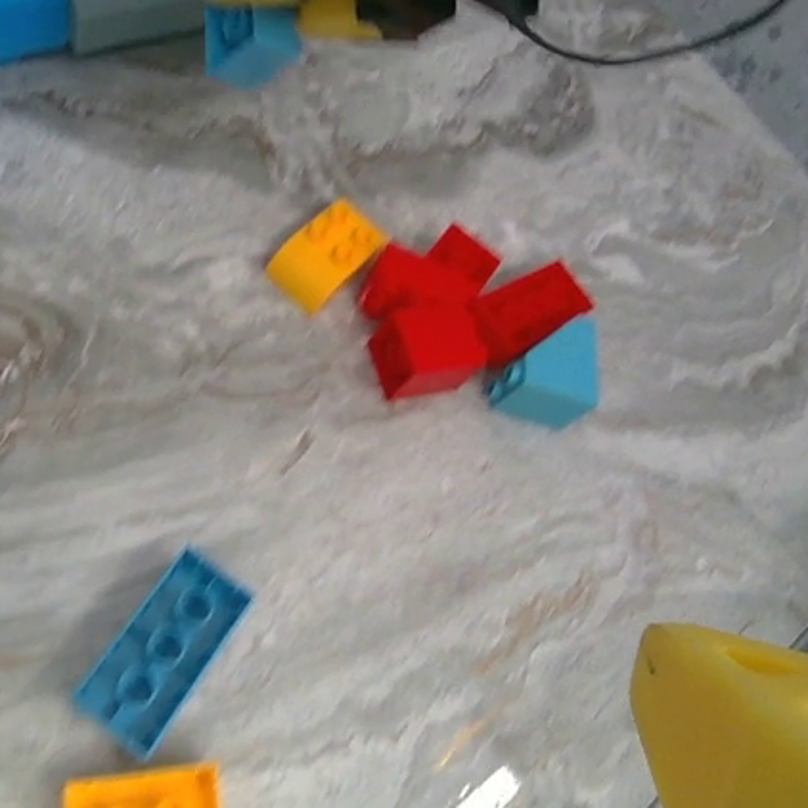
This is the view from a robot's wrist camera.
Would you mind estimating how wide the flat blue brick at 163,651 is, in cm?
About 3cm, judging by the image.
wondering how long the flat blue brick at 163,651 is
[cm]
About 6cm, I think.
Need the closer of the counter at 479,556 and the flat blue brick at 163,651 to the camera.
The flat blue brick, by the look of it.
